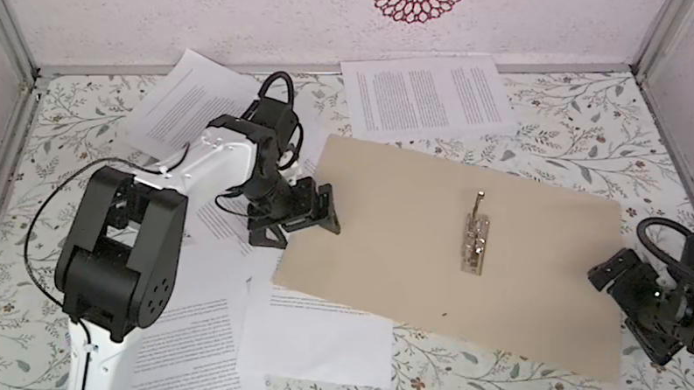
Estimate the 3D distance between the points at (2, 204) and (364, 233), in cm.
59.7
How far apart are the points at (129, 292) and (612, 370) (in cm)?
67.2
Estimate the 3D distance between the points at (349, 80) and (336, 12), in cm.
13.0
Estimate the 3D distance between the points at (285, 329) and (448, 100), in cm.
52.2
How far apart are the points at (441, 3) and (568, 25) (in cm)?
24.8
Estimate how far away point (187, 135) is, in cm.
114.1
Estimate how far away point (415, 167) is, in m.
1.117
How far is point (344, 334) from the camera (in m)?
0.916
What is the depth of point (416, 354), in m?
0.893
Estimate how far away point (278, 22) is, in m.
1.203
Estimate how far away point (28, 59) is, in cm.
123.8
